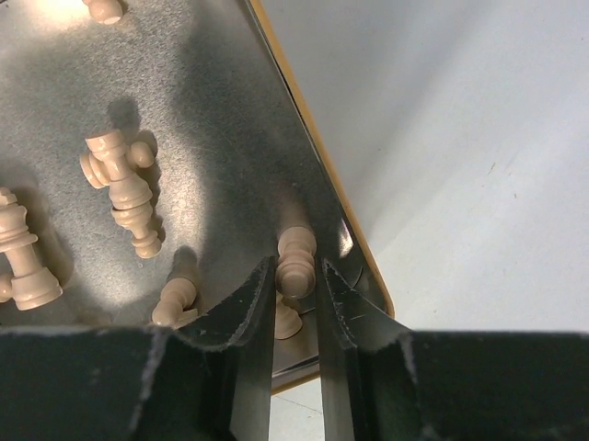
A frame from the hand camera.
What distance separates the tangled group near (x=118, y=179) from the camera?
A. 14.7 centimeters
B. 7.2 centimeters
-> A
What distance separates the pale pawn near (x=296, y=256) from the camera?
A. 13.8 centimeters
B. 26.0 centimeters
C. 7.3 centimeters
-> A
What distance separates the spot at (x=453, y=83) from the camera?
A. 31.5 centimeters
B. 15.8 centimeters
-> B
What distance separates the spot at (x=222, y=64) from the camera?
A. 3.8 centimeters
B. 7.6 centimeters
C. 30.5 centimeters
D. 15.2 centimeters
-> D
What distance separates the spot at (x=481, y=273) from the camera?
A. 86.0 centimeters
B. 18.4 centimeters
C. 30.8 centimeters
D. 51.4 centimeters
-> B
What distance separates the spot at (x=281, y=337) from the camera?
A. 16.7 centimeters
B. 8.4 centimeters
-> A
